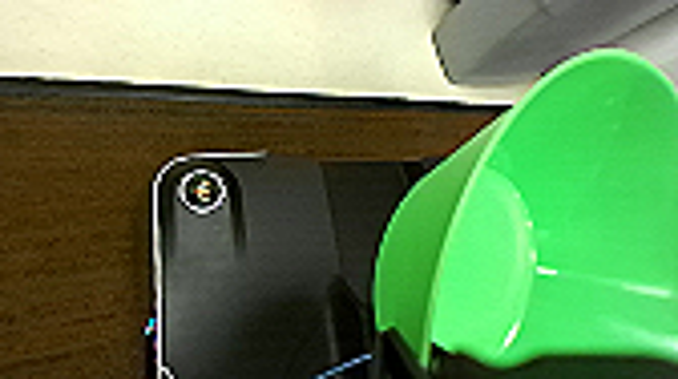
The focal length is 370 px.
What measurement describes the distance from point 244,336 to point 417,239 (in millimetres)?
360

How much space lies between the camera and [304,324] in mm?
459

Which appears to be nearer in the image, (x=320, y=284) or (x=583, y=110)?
(x=583, y=110)

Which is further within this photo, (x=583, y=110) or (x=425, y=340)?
(x=583, y=110)

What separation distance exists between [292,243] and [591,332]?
0.363 meters

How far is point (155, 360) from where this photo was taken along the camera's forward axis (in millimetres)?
428

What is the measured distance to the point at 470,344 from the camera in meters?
0.177

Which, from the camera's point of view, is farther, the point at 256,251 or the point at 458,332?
the point at 256,251

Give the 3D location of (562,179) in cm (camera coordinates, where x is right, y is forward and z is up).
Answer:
(11.7, 19.0, 0.5)

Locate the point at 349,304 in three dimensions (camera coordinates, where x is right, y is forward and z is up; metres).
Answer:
(0.014, 0.484, -0.152)

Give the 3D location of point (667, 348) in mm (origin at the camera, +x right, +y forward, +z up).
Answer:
(154, 171, -75)

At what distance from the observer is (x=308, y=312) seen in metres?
0.466

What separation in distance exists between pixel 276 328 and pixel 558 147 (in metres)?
0.378

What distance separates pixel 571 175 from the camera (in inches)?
7.40

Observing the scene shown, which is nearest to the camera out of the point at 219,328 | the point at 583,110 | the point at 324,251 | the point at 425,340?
the point at 425,340

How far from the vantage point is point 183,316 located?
418mm

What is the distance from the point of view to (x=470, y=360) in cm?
9.6

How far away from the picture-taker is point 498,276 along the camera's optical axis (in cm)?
19.1

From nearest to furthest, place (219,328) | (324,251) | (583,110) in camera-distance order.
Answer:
1. (583,110)
2. (219,328)
3. (324,251)

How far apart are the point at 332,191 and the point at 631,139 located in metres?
0.452

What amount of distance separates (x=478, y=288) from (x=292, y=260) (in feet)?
1.090

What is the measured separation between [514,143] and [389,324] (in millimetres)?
99

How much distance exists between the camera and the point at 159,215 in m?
0.441
